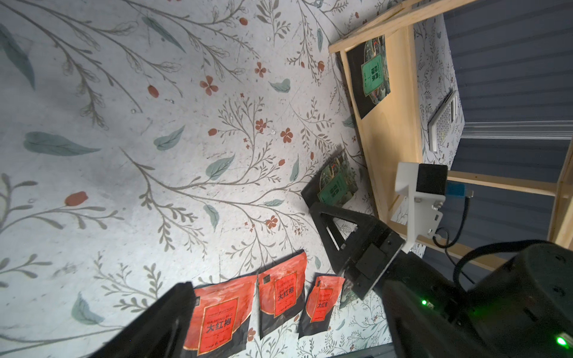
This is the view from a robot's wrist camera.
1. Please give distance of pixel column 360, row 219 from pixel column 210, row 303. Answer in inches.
Somewhere around 6.7 in.
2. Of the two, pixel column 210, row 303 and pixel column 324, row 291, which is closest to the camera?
Going with pixel column 210, row 303.
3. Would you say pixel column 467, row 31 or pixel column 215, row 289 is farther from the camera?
That's pixel column 467, row 31.
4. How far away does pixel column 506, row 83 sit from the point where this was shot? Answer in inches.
Somewhere near 21.4 in.
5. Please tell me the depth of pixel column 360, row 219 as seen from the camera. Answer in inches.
It's roughly 8.1 in from the lens.
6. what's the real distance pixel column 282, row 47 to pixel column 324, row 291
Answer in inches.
Straight line: 12.8 in.
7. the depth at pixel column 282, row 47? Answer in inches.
Depth: 8.3 in.
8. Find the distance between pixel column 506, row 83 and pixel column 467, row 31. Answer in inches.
About 7.7 in.
